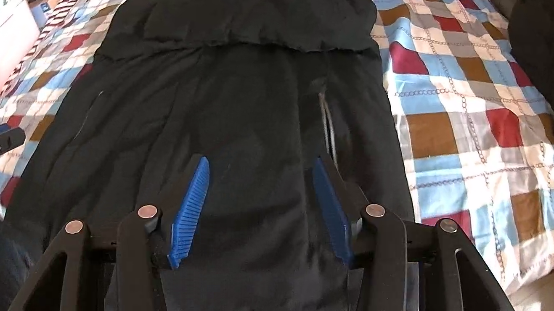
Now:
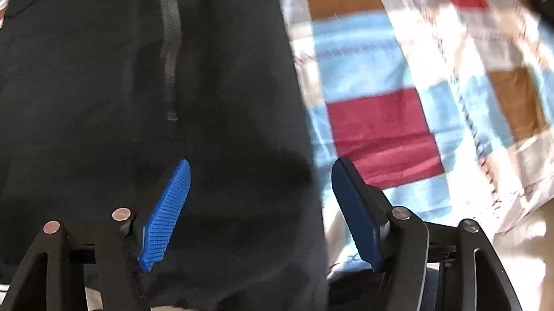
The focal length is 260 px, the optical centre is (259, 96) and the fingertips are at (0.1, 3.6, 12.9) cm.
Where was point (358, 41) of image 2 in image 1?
[441, 177]
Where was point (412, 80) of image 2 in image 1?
[468, 205]
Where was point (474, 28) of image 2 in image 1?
[509, 163]
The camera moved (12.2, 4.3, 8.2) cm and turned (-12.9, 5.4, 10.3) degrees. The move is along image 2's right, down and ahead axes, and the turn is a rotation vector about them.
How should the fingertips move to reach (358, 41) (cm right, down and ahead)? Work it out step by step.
Match in image 1: (441, 177)
Lens distortion: too large to triangulate
Estimated depth ≈ 19.1 cm
Right of the camera ≈ 7.8 cm
Down from the camera ≈ -4.3 cm
From the fingertips = (right, down, depth) − fingertips = (7.8, -4.3, 19.1) − (0.1, 3.6, 12.9) = (7.7, -7.9, 6.2) cm
Between the fingers? no
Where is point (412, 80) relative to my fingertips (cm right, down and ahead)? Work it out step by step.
Match in image 1: (468, 205)
Lens distortion: too large to triangulate
Estimated depth ≈ 16.6 cm
Right of the camera ≈ 11.2 cm
Down from the camera ≈ -1.2 cm
From the fingertips = (right, down, depth) − fingertips = (11.2, -1.2, 16.6) − (0.1, 3.6, 12.9) = (11.1, -4.8, 3.7) cm
Between the fingers? no
